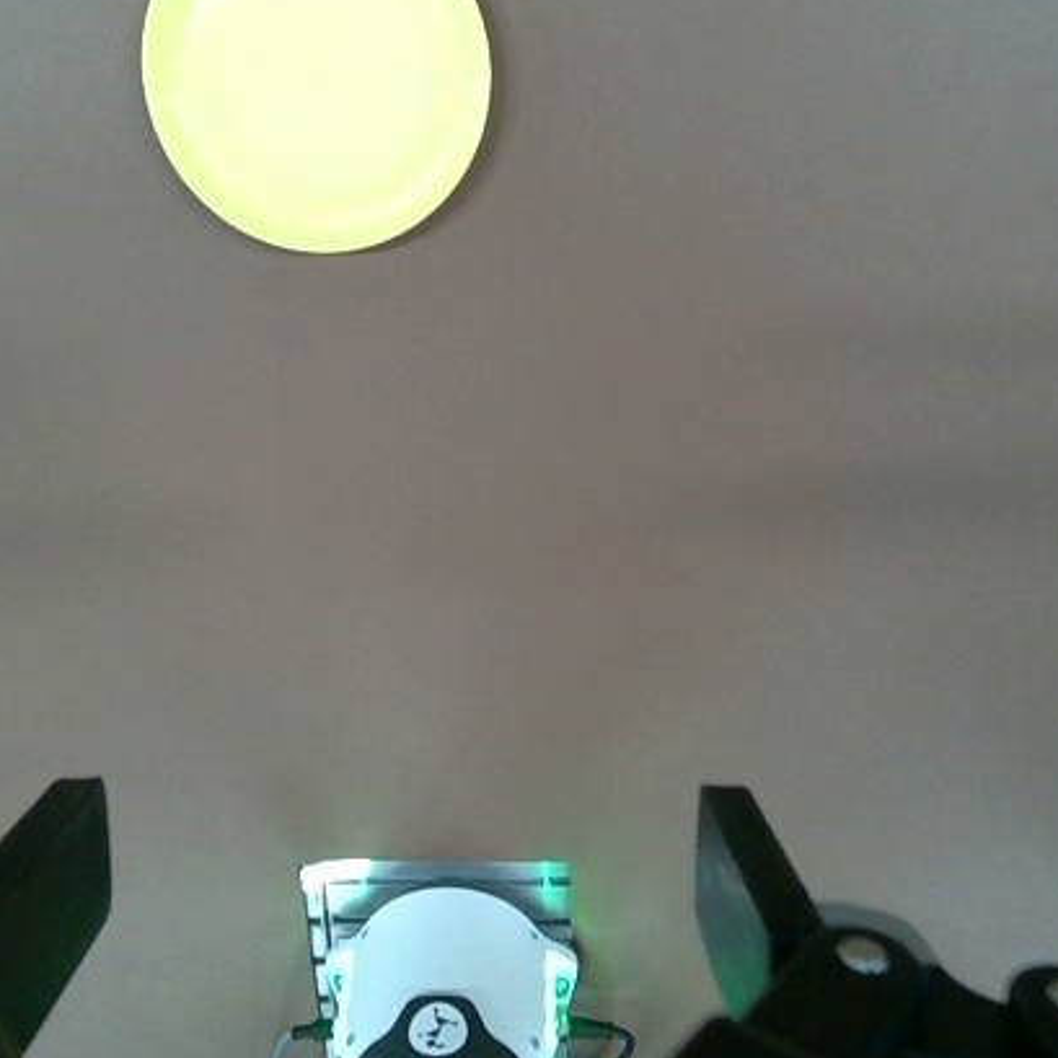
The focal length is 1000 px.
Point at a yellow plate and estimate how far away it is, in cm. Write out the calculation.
Location: (314, 53)
Opposite edges: (143, 67), (490, 67)
Apparent span = 490 - 143 = 347 px
True span: about 18.4 cm
Depth = focal length * true span / apparent span = 1000 * 18.4 / 347 = 53.0 cm
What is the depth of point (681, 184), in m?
0.552
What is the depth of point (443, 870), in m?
0.728
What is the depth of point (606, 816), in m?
0.698
